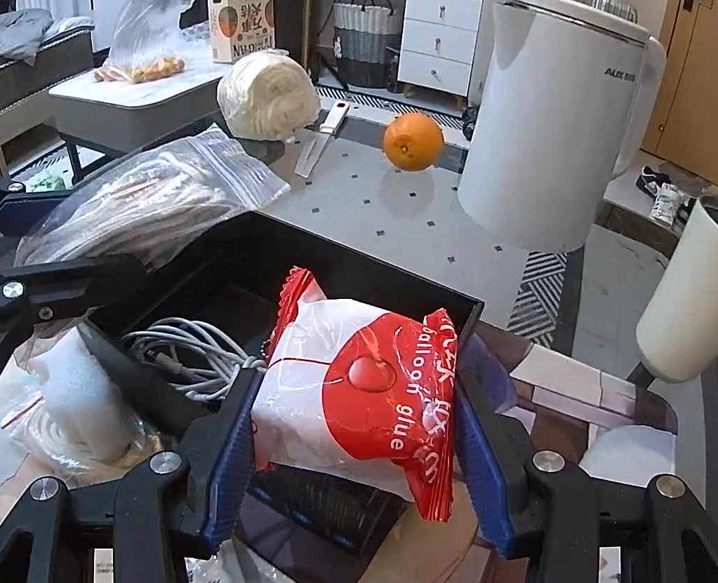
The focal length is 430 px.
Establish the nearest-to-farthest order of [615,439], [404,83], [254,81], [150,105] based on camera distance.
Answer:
[615,439] < [254,81] < [150,105] < [404,83]

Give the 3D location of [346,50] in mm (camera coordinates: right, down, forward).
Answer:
(-64, -1237, 1975)

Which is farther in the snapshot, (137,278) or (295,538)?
(295,538)

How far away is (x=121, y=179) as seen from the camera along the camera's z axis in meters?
0.14

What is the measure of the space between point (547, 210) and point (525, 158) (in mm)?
52

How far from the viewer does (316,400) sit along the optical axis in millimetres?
103

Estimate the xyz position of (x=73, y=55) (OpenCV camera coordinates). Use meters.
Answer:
(-1.243, -1.011, 1.351)

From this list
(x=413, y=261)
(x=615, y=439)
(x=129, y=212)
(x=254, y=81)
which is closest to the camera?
(x=129, y=212)

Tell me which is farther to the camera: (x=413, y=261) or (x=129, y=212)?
(x=413, y=261)

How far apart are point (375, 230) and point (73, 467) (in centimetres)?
29.8

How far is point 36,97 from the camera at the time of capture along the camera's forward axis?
1272 millimetres

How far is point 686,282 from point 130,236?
313mm

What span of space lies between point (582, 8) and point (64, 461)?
435 mm

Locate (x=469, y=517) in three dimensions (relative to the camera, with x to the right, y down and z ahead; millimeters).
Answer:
(57, 118, 197)

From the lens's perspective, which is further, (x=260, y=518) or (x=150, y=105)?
(x=150, y=105)

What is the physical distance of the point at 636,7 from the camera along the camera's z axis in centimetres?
143.5

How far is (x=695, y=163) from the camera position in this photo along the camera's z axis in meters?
1.77

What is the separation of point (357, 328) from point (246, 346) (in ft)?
0.54

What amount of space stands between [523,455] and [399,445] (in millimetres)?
28

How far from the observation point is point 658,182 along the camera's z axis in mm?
1409

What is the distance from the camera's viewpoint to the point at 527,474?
0.248 ft

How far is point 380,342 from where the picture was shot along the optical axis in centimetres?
11.3

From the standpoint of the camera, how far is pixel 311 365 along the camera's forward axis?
0.11 meters
